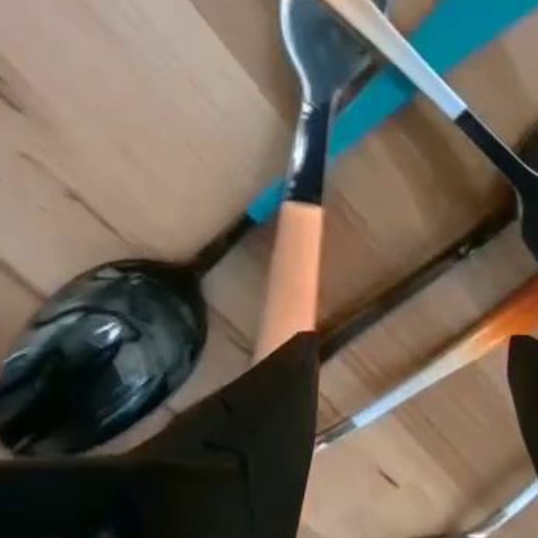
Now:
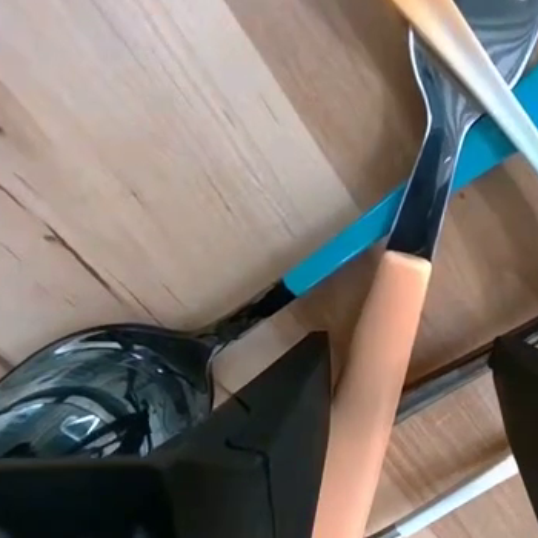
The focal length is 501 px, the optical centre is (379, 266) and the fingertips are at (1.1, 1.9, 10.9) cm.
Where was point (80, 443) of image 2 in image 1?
[103, 349]
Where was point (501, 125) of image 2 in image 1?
[401, 64]
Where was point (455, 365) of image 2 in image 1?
[407, 281]
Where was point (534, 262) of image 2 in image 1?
[457, 182]
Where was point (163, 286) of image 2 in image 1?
[156, 227]
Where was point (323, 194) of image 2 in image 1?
[273, 136]
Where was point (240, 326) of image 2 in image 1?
[219, 252]
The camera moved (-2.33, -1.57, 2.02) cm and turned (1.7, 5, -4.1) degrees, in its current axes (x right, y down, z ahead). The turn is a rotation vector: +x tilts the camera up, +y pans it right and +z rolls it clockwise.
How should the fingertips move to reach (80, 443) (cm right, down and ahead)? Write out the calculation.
Same point in image 1: (103, 349)
Lens distortion: small
With the camera's turn undone = (103, 349) rotated by (-1.7, -5, 4.1) degrees = (35, 347)
Parallax in y = 347 - 443 = -96 px
Pixels from centre = 347 - 266 = 81 px
Depth = (focal length × move down - pixels from centre × move ahead) / parallax = (501 × (-1.57) - 81 × 2.02) / (-96) = (-786.57 - 163.62) / (-96) = -950.19 / (-96) = 9.9 cm
Right of the camera = (x - centre x) × depth / focal length = (80 - 379) × 9.9 / 501 = -5.9 cm
Down from the camera = (y - centre y) × depth / focal length = (443 - 266) × 9.9 / 501 = 3.5 cm
Offset = (right, down, depth) - fingertips = (-5.9, 3.5, 9.9) - (1.1, 1.9, 10.9) = (-7.0, 1.6, -1.0) cm
Would the fingertips close on that exact spot? no
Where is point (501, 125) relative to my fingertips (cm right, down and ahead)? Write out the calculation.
Same point in image 1: (401, 64)
Lens distortion: small
With the camera's turn undone = (401, 64) rotated by (-1.7, -5, 4.1) degrees = (371, 82)
Parallax in x = 371 - 501 = -130 px
Pixels from centre = 371 - 379 = -8 px
Depth = (focal length × move right - pixels from centre × move ahead) / parallax = (501 × (-2.33) - (-8) × 2.02) / (-130) = (-1167.33 - (-16.16)) / (-130) = -1151.17 / (-130) = 8.9 cm
Right of the camera = (x - centre x) × depth / focal length = (501 - 379) × 8.9 / 501 = 2.2 cm
Down from the camera = (y - centre y) × depth / focal length = (125 - 266) × 8.9 / 501 = -2.5 cm
Offset = (right, down, depth) - fingertips = (2.2, -2.5, 8.9) - (1.1, 1.9, 10.9) = (1.1, -4.4, -2.0) cm
Would the fingertips close on that exact spot? no
